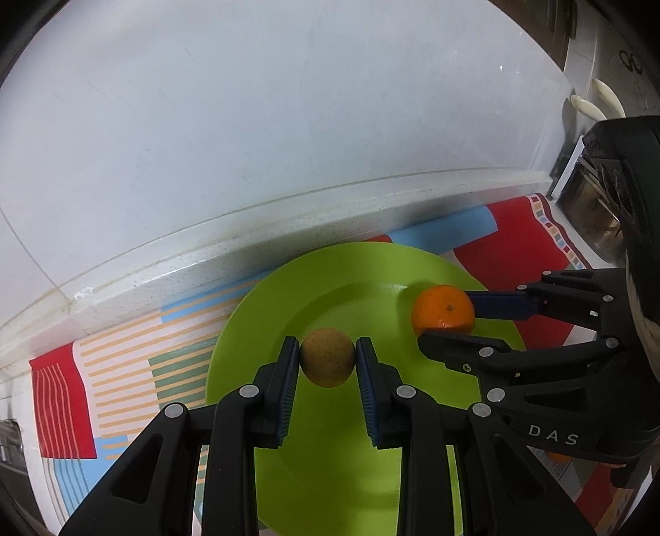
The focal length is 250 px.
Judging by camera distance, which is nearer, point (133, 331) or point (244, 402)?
point (244, 402)

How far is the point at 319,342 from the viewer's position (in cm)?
10.7

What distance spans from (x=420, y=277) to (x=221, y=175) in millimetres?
156

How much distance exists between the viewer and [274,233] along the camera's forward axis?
0.555ft

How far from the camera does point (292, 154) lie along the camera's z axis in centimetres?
14.1

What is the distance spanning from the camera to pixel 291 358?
0.321 feet

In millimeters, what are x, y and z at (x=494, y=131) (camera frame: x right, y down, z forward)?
(177, -157, 189)

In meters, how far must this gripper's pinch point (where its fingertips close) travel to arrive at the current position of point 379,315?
0.058

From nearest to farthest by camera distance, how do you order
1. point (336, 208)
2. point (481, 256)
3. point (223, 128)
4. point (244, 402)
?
1. point (244, 402)
2. point (223, 128)
3. point (336, 208)
4. point (481, 256)

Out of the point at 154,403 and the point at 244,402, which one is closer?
the point at 244,402

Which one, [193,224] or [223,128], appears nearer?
[223,128]

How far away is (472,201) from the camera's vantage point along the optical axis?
240 mm

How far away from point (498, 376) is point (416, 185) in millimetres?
174

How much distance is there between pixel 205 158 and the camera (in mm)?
117

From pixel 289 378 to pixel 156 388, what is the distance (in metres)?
0.120

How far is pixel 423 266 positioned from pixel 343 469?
0.508 feet

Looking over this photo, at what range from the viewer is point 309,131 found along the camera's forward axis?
132 millimetres

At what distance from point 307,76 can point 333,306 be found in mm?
146

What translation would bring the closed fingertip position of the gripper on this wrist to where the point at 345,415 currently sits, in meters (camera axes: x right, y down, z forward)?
(0.011, 0.046, 0.004)

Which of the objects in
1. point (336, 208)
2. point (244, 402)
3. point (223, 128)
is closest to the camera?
point (244, 402)

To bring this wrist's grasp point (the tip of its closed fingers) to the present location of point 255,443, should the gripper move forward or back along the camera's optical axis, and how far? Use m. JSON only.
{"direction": "back", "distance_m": 0.068}

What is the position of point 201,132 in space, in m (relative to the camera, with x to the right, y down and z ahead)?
(-0.065, -0.077, 0.104)

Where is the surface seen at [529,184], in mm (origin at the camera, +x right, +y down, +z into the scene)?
(315, -148, 280)

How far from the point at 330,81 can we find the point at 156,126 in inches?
3.81

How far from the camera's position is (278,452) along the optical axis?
0.114 meters

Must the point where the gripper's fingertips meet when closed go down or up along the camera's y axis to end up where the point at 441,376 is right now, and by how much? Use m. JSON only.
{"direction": "down", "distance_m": 0.030}

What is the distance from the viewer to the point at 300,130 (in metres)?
0.130
